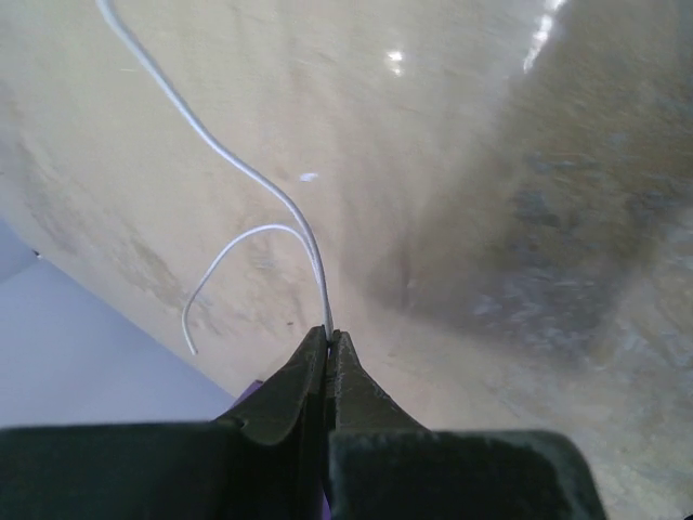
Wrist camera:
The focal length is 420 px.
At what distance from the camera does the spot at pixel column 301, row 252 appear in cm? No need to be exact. 17 cm
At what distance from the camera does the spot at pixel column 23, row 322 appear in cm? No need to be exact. 56 cm
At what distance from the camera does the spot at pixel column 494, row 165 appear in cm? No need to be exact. 10 cm
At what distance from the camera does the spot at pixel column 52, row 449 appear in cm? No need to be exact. 3 cm
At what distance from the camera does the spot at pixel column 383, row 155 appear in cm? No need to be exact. 11 cm
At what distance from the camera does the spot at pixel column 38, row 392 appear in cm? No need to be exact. 49 cm
